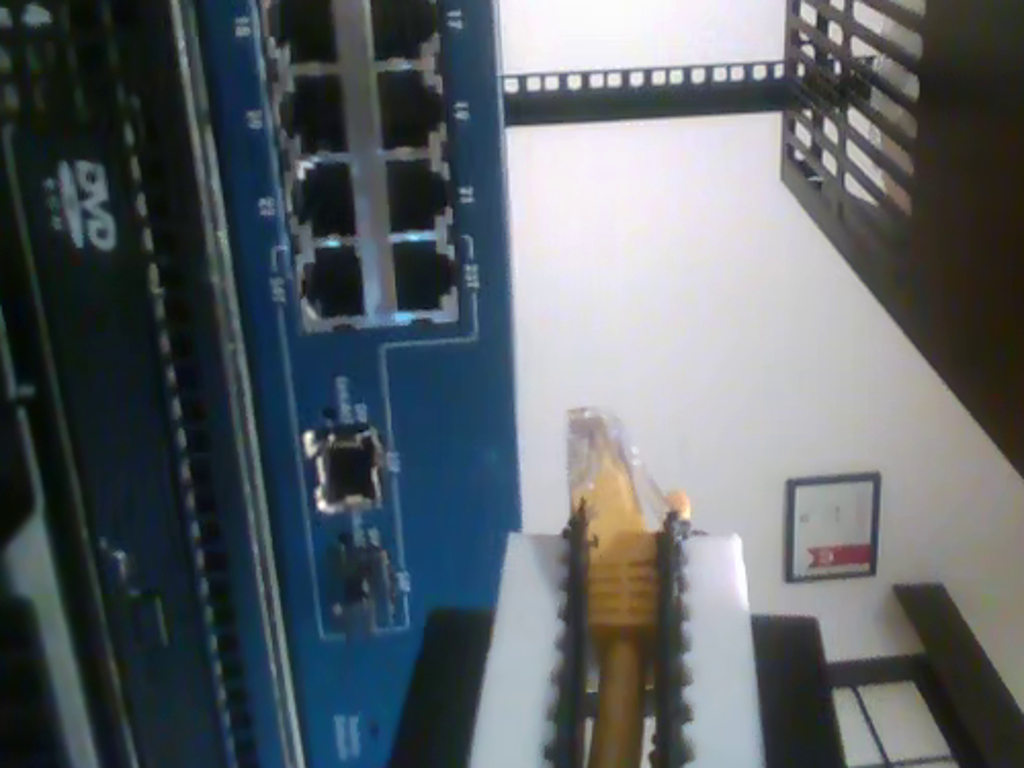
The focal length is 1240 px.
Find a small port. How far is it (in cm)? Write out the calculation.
Pixel: (408, 103)
Endpoints: (410, 70), (410, 146)
Apparent size = 146 - 70 = 76 px
Actual size: about 1.2 cm
Distance = focal length * actual size / apparent size = 1240 * 1.2 / 76 = 19.6 cm
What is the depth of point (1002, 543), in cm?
428.4
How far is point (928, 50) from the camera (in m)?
0.426
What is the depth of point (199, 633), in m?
0.212
